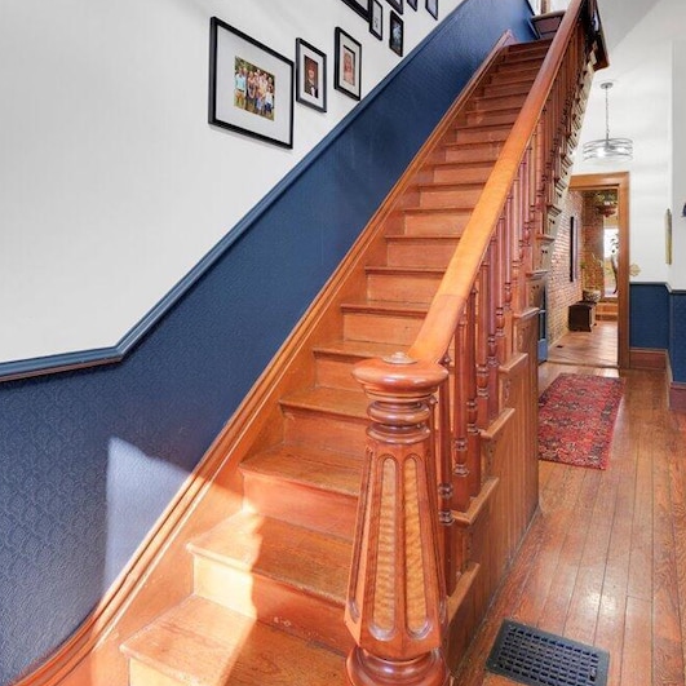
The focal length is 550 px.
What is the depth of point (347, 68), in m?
2.719
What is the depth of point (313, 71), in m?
2.434
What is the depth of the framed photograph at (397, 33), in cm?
321.6
